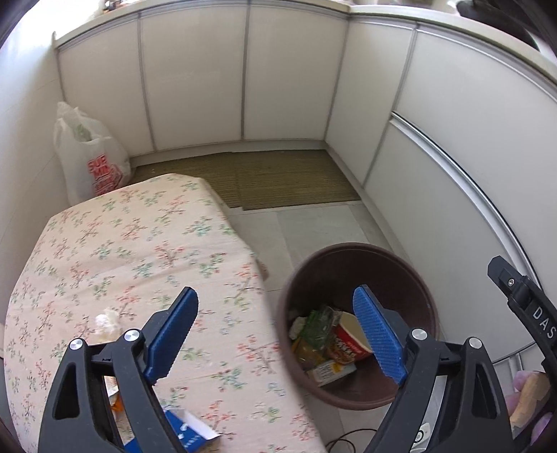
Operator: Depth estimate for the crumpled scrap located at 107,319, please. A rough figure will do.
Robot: About 22 centimeters.
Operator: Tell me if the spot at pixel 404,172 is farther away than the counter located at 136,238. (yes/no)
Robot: Yes.
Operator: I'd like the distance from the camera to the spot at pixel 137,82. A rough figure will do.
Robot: About 58 centimeters.
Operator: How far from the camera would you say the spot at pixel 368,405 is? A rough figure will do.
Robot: About 18 centimeters.
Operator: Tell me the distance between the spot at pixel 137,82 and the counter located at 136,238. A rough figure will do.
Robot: About 68 centimeters.
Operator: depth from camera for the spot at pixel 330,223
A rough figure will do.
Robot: About 77 centimeters.
